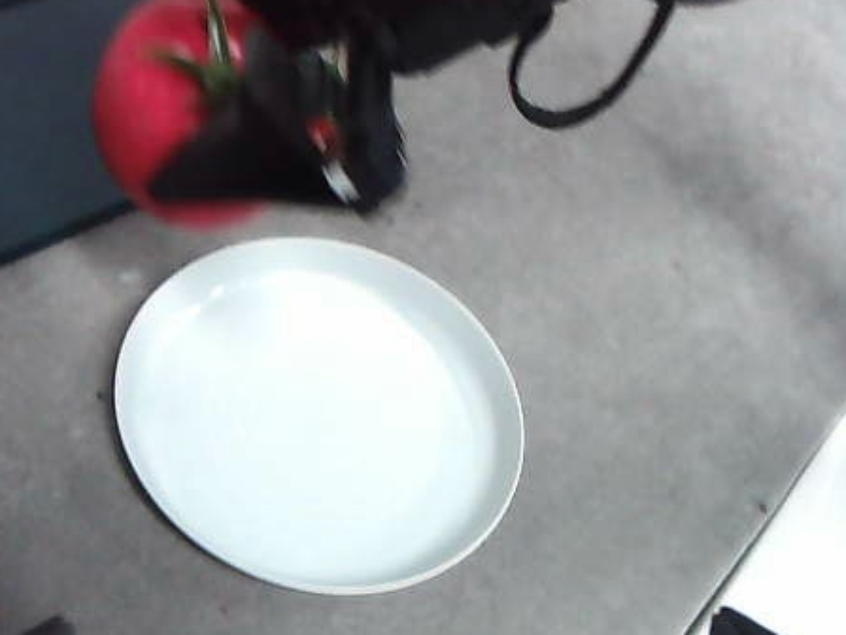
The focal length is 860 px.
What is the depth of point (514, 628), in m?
0.38
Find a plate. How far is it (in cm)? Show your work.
Location: (320, 418)
Edge pixels: (118, 415), (522, 415)
Size in pixels = 522 − 118 = 404 px
Actual size ≈ 18.7 cm
Distance = focal length × actual size / size in pixels = 860 × 18.7 / 404 = 39.8 cm
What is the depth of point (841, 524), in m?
0.46
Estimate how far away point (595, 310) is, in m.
0.49
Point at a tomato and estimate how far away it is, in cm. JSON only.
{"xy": [161, 78], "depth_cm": 33.4}
